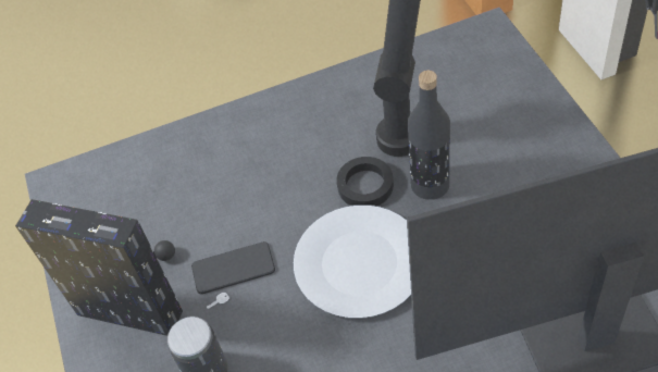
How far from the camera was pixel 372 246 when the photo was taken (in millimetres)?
1606

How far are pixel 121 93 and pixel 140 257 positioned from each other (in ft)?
5.094

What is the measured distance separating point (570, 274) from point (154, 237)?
81.1cm

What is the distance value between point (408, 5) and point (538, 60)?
20.94 inches

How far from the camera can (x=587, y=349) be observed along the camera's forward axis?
1.424m

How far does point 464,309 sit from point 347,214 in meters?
0.436

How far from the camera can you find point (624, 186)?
1112mm

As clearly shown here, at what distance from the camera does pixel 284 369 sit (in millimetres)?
1478

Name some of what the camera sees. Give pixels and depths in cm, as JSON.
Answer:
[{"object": "monitor", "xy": [601, 249], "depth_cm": 122.7}, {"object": "phone", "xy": [233, 268], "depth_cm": 160.5}, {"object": "jar", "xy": [197, 352], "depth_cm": 137.1}]

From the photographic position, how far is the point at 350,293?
5.086 feet

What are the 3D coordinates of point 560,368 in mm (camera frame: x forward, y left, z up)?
(1414, -383, -301)

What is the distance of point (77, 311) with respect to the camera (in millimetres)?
1572

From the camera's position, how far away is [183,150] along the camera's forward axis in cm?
180.6

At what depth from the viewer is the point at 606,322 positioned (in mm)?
1359

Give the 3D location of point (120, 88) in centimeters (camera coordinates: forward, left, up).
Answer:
(282.9, 68.8, 32.1)
